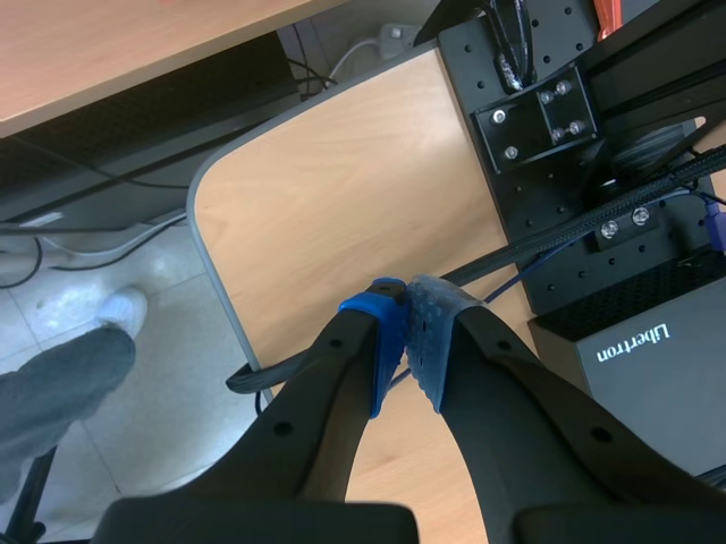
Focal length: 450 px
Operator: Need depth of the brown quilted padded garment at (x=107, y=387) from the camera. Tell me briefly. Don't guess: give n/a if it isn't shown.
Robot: n/a
